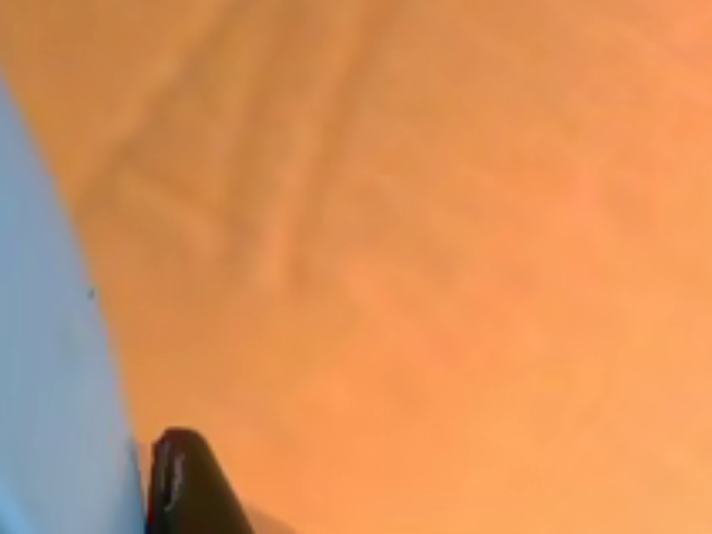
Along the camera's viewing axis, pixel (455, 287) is 514 mm out.
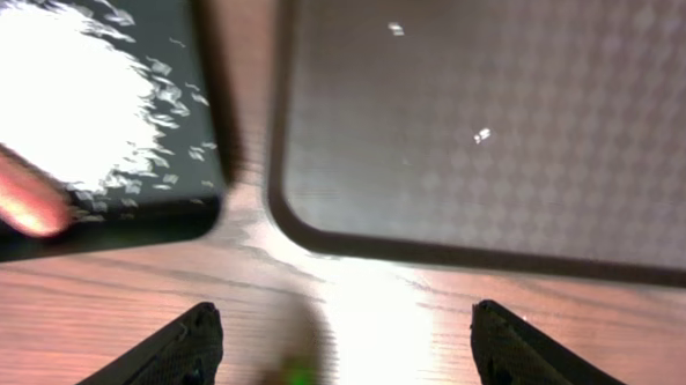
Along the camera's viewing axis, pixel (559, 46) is 247 mm out.
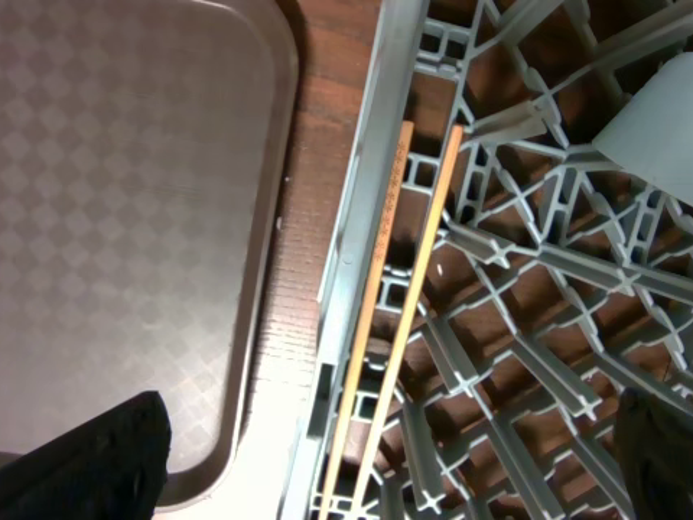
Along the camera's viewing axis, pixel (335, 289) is 172 mm out.
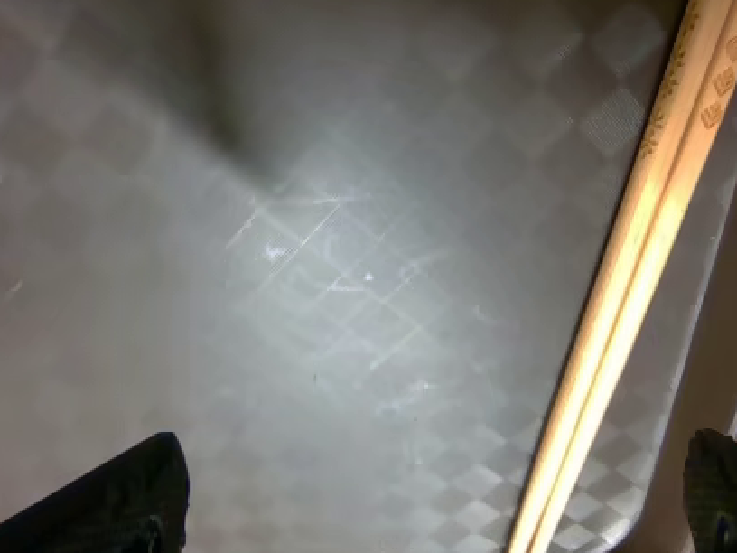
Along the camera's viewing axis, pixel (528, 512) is 192 mm out.
